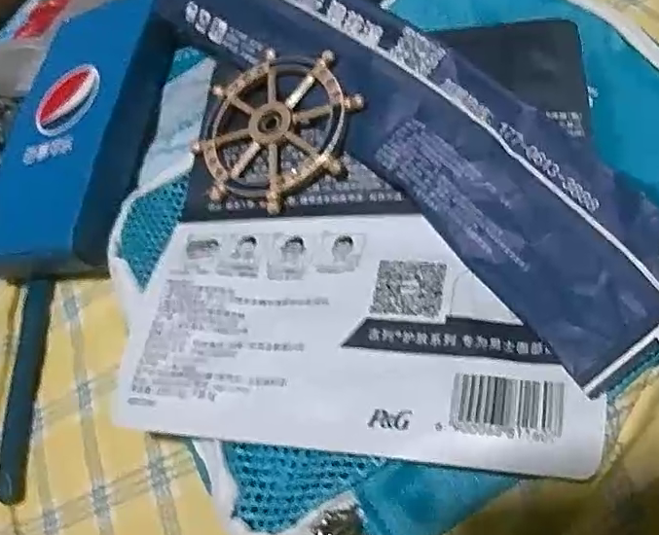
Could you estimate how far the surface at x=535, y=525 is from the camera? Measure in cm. The depth is 14.7 cm.
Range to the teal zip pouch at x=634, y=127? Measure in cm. 17.9 cm or so.
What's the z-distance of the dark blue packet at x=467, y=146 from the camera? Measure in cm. I'd say 19.8 cm.
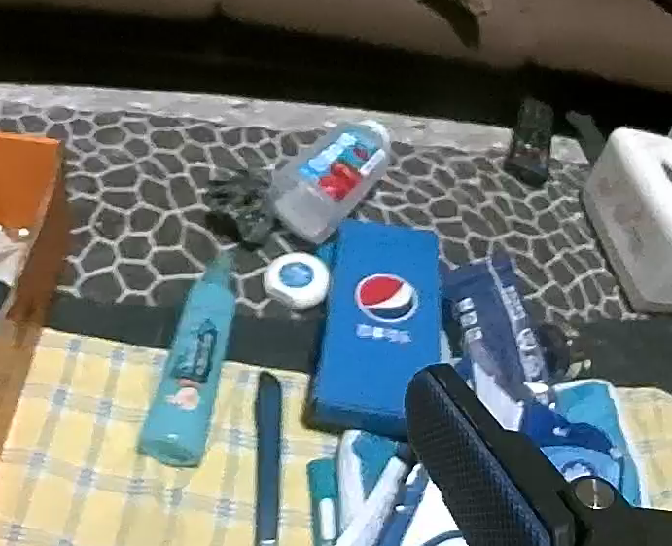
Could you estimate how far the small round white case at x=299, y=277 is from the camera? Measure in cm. The depth is 43.3 cm.
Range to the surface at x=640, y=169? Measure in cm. 52.3 cm or so.
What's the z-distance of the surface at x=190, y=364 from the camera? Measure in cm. I'd say 34.7 cm.
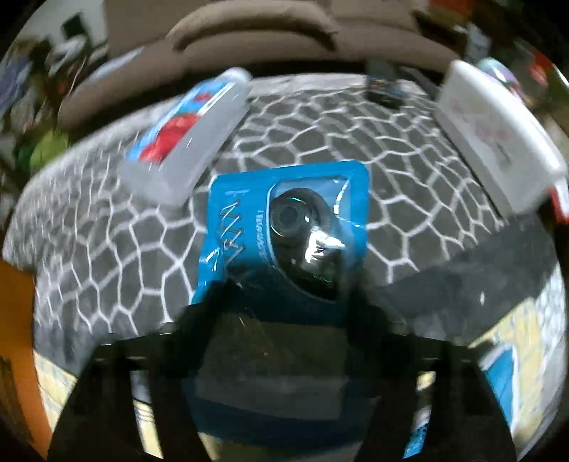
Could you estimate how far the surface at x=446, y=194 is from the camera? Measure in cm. The depth is 14.8 cm.
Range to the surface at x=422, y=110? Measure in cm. 21.3 cm or so.
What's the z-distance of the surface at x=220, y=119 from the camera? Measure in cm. I'd say 15.9 cm.
